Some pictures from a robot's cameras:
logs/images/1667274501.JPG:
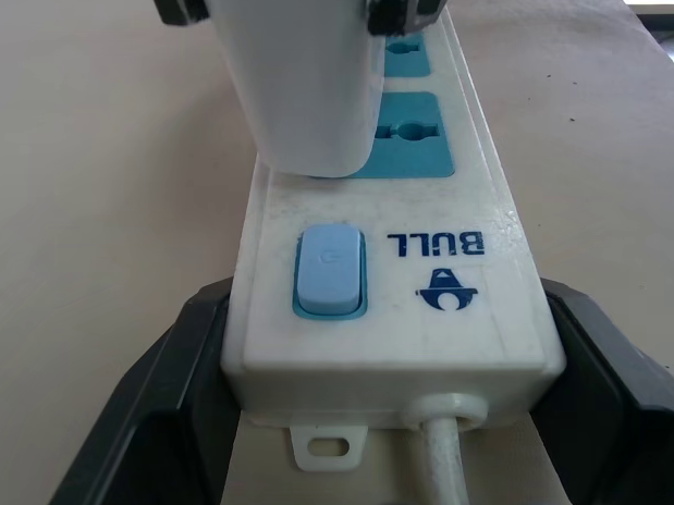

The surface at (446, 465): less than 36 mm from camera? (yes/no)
No

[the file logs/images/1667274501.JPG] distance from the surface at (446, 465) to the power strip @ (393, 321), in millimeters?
27 mm

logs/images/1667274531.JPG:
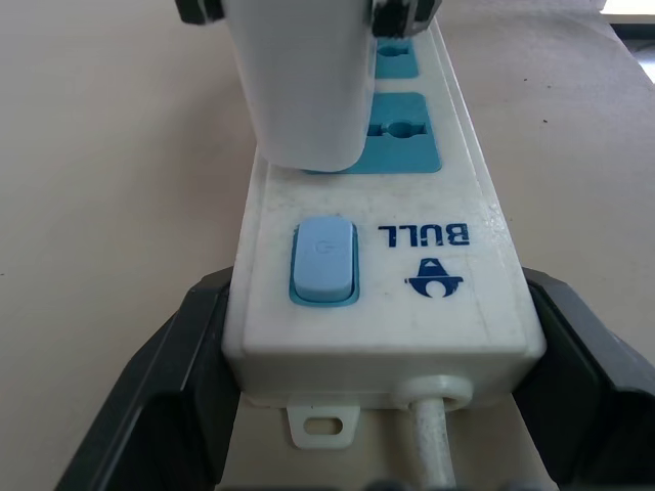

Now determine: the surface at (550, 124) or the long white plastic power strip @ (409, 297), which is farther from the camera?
The surface at (550, 124)

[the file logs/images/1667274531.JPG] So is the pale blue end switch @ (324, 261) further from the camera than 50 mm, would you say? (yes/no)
Yes

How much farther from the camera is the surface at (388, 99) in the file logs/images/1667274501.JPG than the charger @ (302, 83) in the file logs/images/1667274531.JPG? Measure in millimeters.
40 mm

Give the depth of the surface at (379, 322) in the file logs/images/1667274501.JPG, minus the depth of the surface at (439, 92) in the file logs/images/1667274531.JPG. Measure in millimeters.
-43 mm

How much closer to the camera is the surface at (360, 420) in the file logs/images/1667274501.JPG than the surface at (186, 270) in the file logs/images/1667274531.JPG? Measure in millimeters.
30 mm

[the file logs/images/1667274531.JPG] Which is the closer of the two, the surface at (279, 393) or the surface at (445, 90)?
The surface at (279, 393)

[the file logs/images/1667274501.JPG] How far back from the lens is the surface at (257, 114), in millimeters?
74 mm

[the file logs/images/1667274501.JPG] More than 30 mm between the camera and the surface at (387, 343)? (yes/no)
Yes

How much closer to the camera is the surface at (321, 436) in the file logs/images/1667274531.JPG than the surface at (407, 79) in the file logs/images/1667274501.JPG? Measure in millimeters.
28 mm

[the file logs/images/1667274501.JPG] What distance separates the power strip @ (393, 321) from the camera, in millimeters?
73 mm

